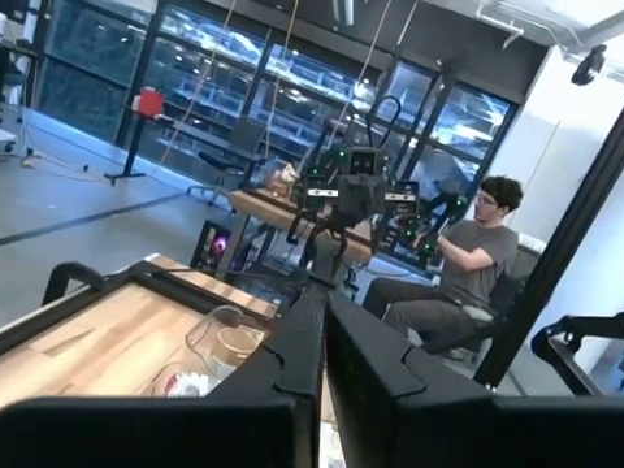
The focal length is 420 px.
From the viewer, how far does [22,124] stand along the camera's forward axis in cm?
463.5

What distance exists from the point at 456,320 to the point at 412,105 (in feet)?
9.47

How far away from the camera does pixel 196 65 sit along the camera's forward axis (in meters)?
4.61

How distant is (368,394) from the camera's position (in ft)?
0.23

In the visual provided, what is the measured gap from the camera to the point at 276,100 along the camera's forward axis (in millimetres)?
4580

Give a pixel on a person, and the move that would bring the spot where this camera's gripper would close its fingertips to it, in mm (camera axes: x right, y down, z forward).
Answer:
(481, 247), offset (929, 56, 2265)

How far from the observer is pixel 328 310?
0.307 ft

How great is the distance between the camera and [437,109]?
4442mm

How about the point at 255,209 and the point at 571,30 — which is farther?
the point at 571,30

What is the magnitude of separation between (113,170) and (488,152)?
411.5 centimetres

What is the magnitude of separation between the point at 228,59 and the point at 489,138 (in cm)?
290.1

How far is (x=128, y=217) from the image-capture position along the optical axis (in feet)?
12.34

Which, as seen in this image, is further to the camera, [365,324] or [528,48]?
[528,48]

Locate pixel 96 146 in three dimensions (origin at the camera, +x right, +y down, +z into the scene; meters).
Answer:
(-2.572, -1.049, 4.884)

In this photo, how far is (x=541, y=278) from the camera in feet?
2.50

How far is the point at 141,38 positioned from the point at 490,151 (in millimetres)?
4011

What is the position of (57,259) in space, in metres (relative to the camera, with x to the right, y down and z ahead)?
(-1.649, 0.164, 2.627)

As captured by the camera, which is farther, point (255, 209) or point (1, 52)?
point (1, 52)
